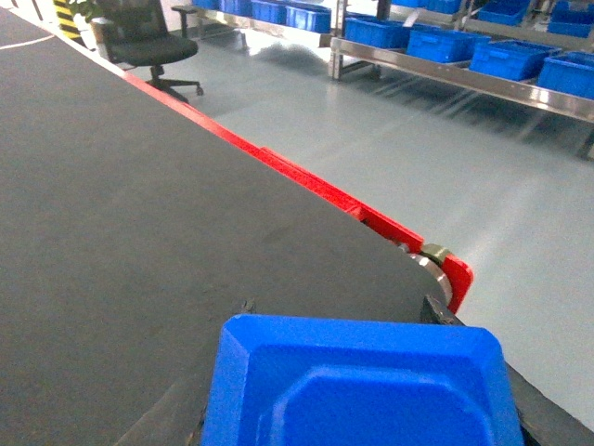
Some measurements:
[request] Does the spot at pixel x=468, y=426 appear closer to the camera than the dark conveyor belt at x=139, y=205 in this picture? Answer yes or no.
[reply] yes
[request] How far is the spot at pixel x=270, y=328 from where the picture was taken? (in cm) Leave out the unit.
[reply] 6.4
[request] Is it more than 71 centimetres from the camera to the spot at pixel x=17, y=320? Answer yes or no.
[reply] no
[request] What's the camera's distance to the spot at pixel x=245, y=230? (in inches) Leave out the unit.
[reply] 19.1
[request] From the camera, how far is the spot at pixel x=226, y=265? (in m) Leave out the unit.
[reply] 0.436
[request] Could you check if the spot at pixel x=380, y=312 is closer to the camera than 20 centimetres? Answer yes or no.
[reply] no
